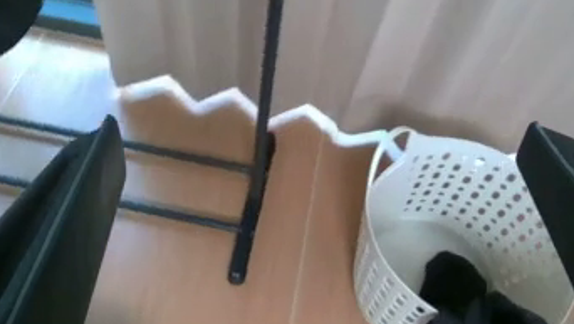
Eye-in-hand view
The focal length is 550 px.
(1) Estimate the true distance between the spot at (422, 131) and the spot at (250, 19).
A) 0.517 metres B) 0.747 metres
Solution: A
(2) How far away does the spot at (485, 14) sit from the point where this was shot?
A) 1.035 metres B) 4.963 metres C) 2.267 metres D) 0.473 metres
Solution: A
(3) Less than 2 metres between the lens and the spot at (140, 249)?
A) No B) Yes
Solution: B
